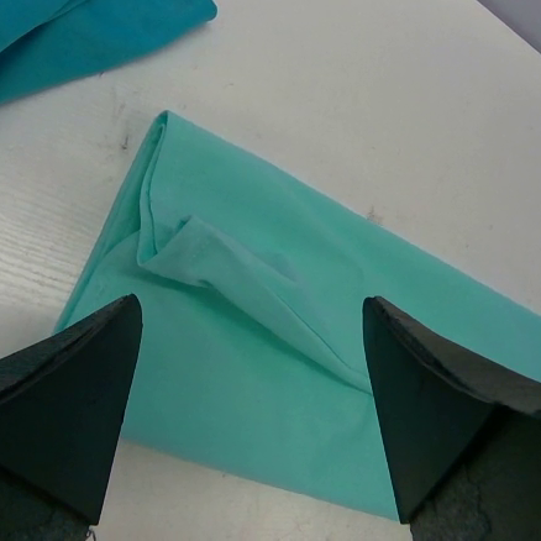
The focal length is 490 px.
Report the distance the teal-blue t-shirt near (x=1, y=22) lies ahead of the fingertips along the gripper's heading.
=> 13 cm
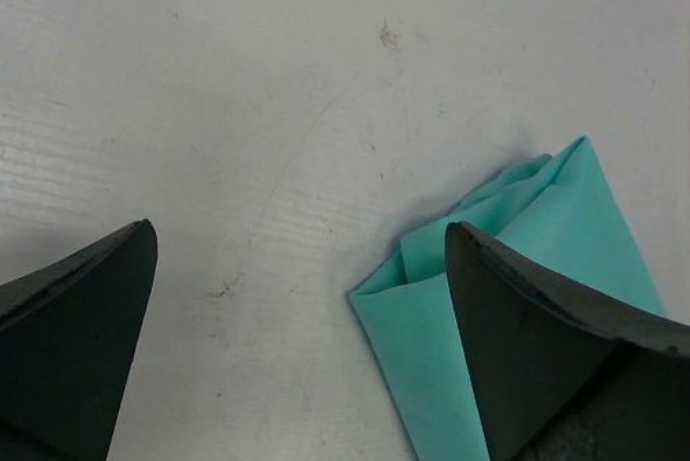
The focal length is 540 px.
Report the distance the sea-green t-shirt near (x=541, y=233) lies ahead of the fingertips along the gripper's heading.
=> 8 cm
